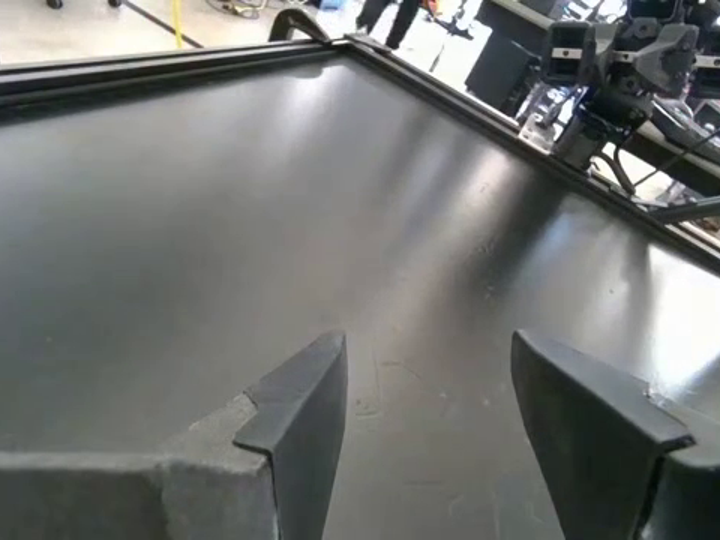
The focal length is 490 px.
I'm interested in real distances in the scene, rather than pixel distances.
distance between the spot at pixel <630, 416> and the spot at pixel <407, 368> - 21.0cm
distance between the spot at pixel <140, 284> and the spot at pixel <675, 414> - 23.3cm
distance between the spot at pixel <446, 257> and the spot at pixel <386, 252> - 5.5cm
